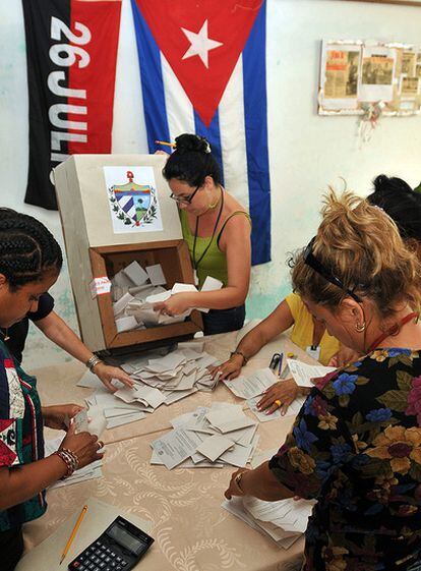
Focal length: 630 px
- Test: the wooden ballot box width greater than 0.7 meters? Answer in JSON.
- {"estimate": false}
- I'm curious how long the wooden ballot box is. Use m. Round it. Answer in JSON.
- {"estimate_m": 0.6}
